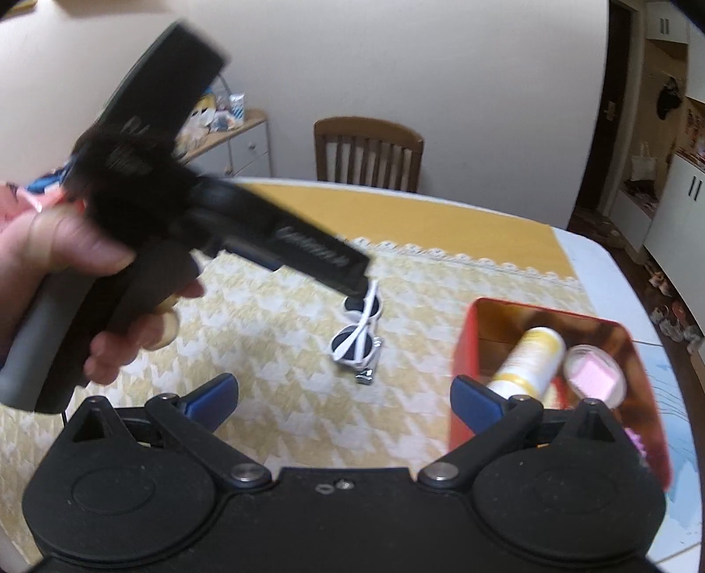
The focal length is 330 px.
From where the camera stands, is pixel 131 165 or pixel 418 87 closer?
pixel 131 165

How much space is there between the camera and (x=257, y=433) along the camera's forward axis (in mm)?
240

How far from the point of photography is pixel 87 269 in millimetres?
96

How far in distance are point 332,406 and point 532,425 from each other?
205 mm

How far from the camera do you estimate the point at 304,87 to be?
1.03 m

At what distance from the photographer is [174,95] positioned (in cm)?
9.9

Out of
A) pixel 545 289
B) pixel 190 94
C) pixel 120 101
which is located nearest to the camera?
pixel 120 101

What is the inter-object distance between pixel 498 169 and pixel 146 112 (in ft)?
4.12

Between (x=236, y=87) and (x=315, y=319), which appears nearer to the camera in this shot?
(x=315, y=319)

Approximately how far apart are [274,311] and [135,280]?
0.22m

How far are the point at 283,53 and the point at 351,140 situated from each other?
0.44 meters

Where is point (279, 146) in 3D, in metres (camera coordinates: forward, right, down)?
(1.214, -0.272, -0.630)

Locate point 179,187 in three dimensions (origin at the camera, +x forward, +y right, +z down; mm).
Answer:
(111, -66, -45)

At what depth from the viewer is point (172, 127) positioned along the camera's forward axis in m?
0.10

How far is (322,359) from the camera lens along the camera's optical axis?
298mm

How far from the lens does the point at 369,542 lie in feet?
0.14

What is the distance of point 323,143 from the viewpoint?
114.5 cm

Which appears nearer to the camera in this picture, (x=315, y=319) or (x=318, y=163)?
(x=315, y=319)

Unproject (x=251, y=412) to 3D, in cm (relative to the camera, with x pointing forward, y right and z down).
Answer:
(25.3, -7.9, 9.2)

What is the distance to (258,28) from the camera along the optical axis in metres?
0.88

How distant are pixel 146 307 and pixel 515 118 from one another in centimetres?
125.1

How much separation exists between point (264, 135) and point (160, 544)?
52.32 inches

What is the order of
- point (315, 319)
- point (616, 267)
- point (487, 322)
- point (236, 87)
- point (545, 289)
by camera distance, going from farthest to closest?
point (236, 87) → point (616, 267) → point (545, 289) → point (315, 319) → point (487, 322)
